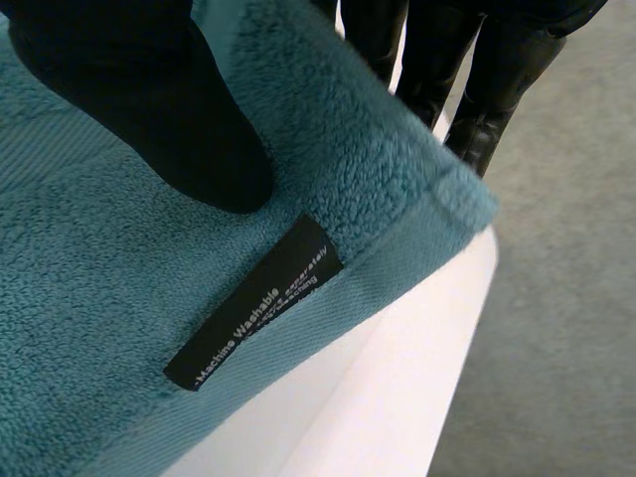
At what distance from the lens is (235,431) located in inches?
7.52

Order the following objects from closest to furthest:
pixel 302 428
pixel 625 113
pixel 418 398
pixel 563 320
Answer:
pixel 302 428 < pixel 418 398 < pixel 625 113 < pixel 563 320

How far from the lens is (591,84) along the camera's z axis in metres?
0.481

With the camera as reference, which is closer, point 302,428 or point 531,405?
point 302,428

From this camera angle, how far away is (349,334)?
27.6 cm

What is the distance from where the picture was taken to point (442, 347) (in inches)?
15.10

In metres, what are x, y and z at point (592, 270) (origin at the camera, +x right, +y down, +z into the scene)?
(0.408, 0.052, 0.568)

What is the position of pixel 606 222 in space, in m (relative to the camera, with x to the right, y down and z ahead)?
(0.402, -0.018, 0.534)

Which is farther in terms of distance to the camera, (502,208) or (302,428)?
(502,208)

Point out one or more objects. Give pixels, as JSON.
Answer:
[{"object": "black label", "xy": [253, 303]}]

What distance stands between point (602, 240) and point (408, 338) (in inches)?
15.47

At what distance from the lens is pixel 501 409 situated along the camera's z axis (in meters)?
0.755

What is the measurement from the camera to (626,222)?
521mm

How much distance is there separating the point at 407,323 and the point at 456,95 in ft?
1.255

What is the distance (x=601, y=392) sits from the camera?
63.6cm

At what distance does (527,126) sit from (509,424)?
574mm

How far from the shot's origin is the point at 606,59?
46.4 cm

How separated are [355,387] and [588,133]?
0.467m
